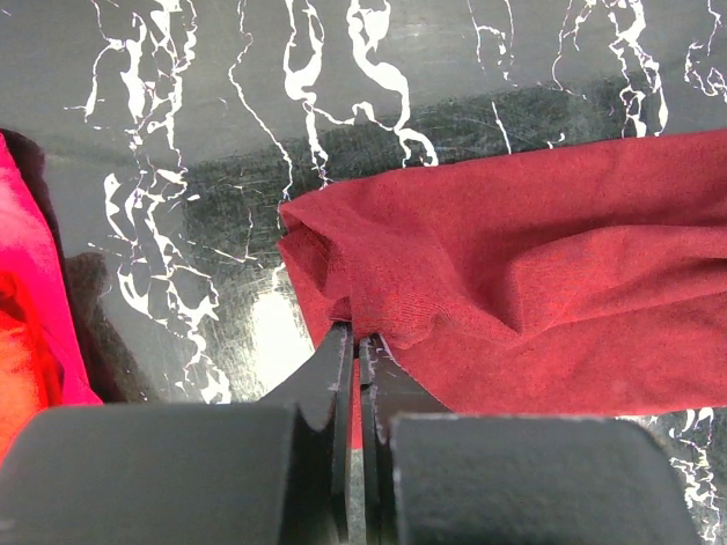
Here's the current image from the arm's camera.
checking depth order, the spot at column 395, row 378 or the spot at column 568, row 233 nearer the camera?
The spot at column 395, row 378

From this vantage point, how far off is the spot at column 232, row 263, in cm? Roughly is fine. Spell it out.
Twenty-five centimetres

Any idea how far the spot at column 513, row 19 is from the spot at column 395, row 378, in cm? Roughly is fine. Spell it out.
Twenty-three centimetres

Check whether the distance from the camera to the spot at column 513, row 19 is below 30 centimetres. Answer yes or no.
Yes

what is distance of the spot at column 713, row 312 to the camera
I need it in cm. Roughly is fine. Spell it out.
Twenty-six centimetres

